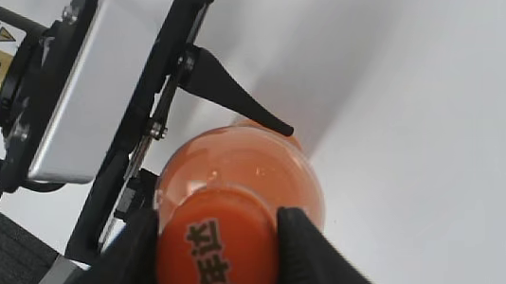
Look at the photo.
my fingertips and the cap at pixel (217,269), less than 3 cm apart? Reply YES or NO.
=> YES.
